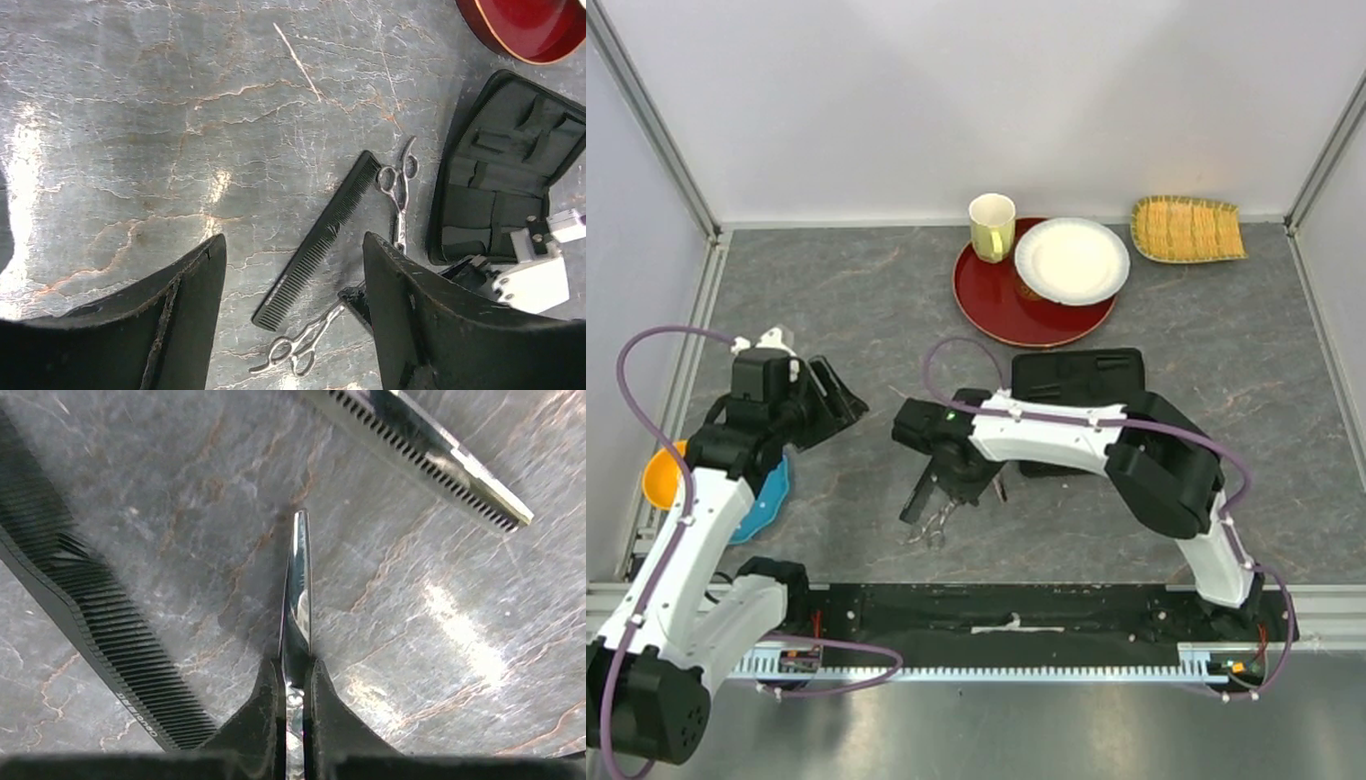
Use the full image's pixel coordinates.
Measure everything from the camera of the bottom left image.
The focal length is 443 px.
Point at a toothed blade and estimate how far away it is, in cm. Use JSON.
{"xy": [419, 442], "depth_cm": 9.8}
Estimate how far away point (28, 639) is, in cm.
15.1
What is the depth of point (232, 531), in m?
0.117
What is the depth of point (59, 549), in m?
0.122
